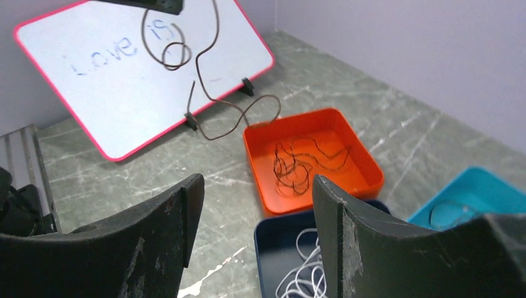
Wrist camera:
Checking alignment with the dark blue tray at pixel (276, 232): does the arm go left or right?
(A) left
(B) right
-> B
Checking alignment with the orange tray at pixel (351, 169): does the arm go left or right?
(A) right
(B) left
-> A
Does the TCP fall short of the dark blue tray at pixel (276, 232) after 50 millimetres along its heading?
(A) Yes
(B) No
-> A
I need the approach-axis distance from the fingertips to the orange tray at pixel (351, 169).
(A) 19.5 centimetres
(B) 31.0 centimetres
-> A
